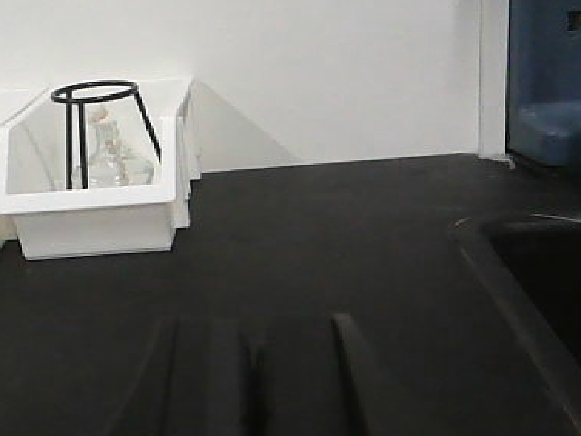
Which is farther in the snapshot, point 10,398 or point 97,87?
point 97,87

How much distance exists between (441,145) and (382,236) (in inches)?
9.56

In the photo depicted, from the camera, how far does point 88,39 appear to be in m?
0.811

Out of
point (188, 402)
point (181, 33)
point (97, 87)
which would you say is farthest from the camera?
point (181, 33)

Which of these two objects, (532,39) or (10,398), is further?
(532,39)

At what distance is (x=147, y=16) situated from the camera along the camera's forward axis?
31.68 inches

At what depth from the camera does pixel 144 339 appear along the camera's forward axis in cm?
52.9

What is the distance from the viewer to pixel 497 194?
0.742 meters

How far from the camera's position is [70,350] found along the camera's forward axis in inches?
20.60

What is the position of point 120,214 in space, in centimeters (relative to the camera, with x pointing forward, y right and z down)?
(64.5, -14.4, -0.2)

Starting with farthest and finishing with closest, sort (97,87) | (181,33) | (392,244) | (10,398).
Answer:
(181,33), (97,87), (392,244), (10,398)

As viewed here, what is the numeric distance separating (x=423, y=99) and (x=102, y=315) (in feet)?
1.487

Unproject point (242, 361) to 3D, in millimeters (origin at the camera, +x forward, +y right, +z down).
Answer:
(100, -6, 19)

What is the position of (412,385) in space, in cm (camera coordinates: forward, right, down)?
(46.3, 7.1, 9.8)

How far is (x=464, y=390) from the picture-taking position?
45.7 cm

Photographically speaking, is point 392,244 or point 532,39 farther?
point 532,39

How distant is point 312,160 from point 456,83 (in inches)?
7.11

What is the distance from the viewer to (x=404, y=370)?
0.477 metres

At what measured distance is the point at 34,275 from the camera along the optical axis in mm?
639

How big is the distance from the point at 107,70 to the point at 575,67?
499mm

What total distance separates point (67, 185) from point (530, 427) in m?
0.506

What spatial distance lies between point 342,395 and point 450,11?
780 mm

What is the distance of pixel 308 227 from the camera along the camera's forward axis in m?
0.700
